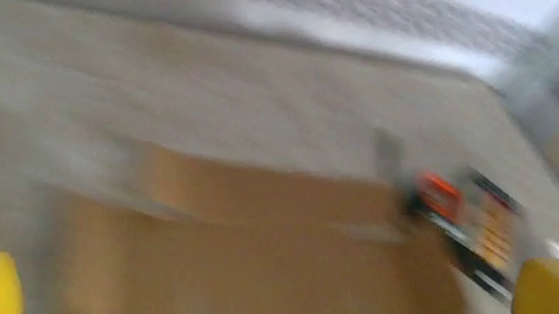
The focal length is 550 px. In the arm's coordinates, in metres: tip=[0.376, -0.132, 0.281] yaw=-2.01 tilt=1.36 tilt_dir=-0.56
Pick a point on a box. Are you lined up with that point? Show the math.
Box: at (269, 291)
Spot straight below the gripper: below the picture
Error right in the picture ≈ 0.149 m
Error up in the picture ≈ 0.166 m
Picture right, in the arm's axes = (cos(yaw), sin(yaw)) = (cos(-2.01), sin(-2.01)) = (-0.425, -0.905)
Picture up, in the arm's axes = (-sin(yaw), cos(yaw)) = (0.905, -0.425)
Move = error right × picture right + error up × picture up = 0.149 × (-0.425, -0.905) + 0.166 × (0.905, -0.425) = (0.087, -0.205) m
Goal = tip + move = (0.376, -0.132) + (0.087, -0.205) = (0.463, -0.337) m
Length of the move = √(0.087² + (-0.205)²) = 0.223 m
Lined up (within 0.02 m)? 0.223 ≥ 0.02, so no
